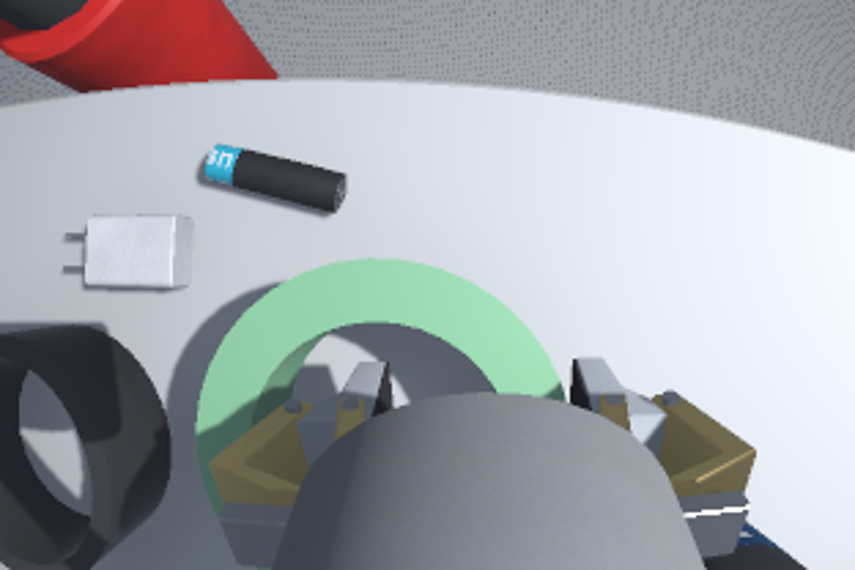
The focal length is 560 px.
I want to know how far the plug located at 138,250 is from the camera. Answer: around 170 millimeters
Going 20 millimeters along the direction the fingers point: short of the battery located at 278,176 still? Answer: yes
Check the distance from my fingertips to the roll of tape located at 4,467. Answer: around 205 millimeters
Report fingertip-to-point 179,89 range. Answer: around 163 millimeters
Is the battery located at 278,176 leftward or rightward of the gripper? Answer: left
Is the arm lined up on point 500,226, give or take 15 millimeters? Answer: no
sideways and vertical correction to aim the gripper at the plug located at 138,250? Answer: left: 120 millimeters, up: 38 millimeters
